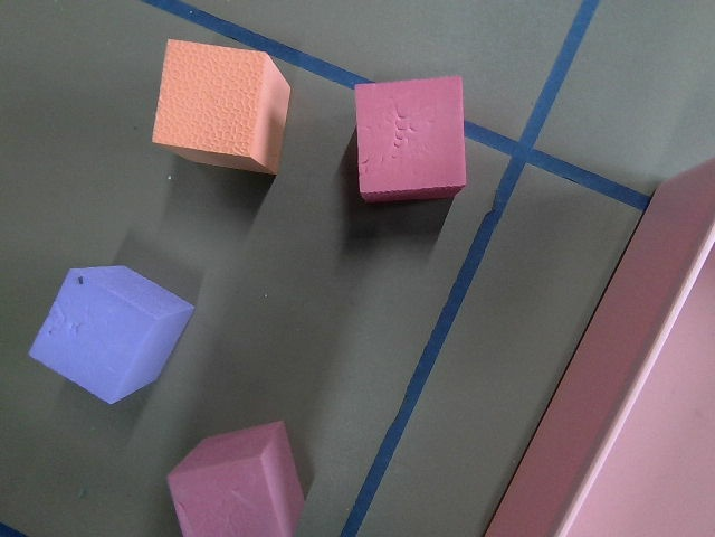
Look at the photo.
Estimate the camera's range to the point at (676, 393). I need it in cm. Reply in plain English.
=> The point at (676, 393) lies at roughly 33.2 cm from the camera.
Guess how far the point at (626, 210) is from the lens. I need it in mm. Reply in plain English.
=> Relative to the camera, the point at (626, 210) sits at a depth of 334 mm.
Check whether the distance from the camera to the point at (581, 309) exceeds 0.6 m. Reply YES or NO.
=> NO.
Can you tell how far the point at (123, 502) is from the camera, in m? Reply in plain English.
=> In this image, the depth of the point at (123, 502) is roughly 0.367 m.
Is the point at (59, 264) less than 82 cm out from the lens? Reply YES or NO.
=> YES.
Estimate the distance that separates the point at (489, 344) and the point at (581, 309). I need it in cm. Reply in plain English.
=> From the point at (489, 344) to the point at (581, 309) it is 6.3 cm.
